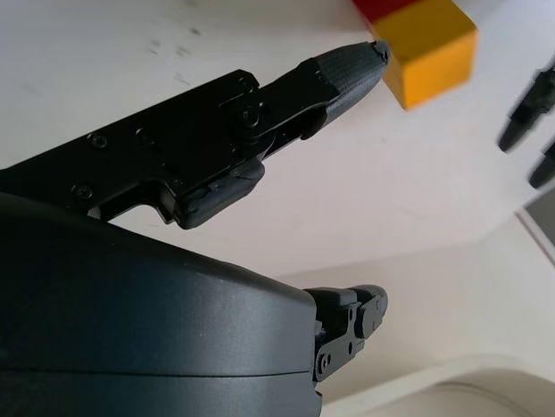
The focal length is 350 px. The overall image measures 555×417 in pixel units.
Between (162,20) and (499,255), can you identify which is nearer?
(162,20)

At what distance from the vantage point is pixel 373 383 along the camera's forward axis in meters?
0.872

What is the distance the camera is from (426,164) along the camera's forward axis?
1.702ft

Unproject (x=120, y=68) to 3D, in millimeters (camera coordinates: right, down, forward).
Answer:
(-120, -107, 268)

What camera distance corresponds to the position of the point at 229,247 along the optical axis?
1.950ft

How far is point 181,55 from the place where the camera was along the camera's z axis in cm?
27.2

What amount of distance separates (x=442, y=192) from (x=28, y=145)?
0.604m

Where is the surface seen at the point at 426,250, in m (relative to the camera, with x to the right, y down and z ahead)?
(0.399, 0.112, 0.922)

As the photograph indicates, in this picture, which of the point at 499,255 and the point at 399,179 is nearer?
the point at 399,179

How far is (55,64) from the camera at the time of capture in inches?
9.99

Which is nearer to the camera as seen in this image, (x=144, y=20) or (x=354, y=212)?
(x=144, y=20)

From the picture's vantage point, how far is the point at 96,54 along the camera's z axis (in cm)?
25.5

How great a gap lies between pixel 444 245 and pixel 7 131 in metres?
0.935

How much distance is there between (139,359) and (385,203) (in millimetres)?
583

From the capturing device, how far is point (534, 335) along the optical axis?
1.154 meters

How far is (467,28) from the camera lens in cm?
20.5

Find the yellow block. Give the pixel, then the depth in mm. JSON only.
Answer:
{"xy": [434, 53], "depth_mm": 210}

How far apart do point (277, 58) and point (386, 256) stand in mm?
688
